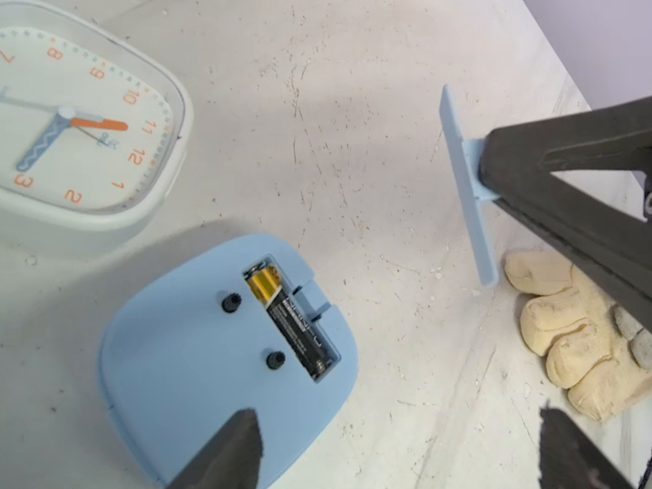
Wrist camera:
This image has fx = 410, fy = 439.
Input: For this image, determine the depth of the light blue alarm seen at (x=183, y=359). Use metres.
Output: 0.176 m.
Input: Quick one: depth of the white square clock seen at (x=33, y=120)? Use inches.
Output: 7.5 in.
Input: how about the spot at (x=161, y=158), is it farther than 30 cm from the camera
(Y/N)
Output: N.
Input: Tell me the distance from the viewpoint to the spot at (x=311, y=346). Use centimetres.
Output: 20.0 cm.
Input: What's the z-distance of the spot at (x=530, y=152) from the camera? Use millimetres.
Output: 101 mm.
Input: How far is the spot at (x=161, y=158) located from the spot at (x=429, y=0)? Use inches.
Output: 14.4 in.
